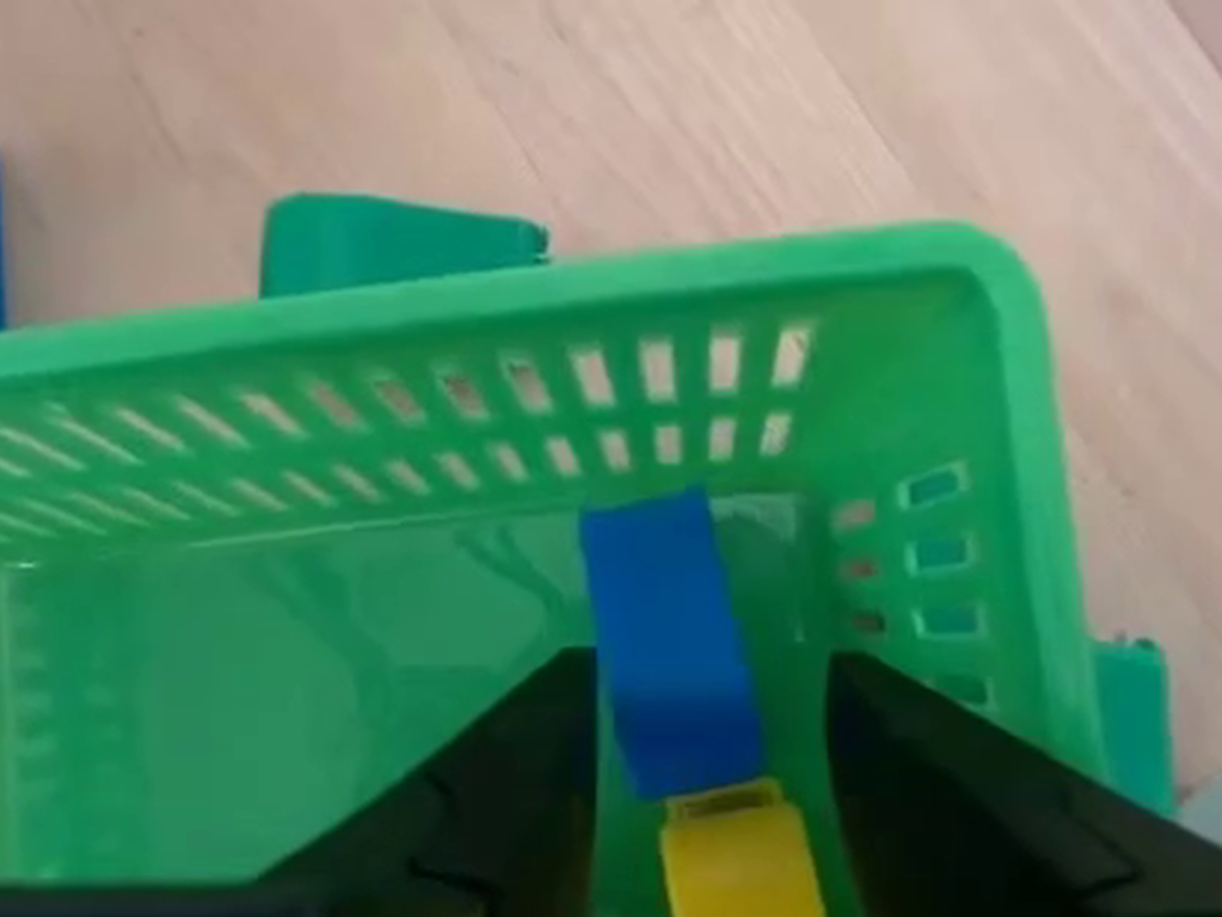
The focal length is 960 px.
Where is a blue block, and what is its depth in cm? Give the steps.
Location: (686, 725)
Edge pixels: (641, 503), (701, 791)
Size in the image = sqrt((701 - 641)^2 + (791 - 503)^2) = 294 px
Real size: about 3.3 cm
Distance from the camera = focal length * real size / size in the image = 960 * 3.3 / 294 = 10.8 cm
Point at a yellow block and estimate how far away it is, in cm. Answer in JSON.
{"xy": [745, 906], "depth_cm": 10.5}
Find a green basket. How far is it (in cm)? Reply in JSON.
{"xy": [87, 544], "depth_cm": 13.9}
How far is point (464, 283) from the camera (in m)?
0.09
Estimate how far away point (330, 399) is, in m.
0.10
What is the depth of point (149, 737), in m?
0.14
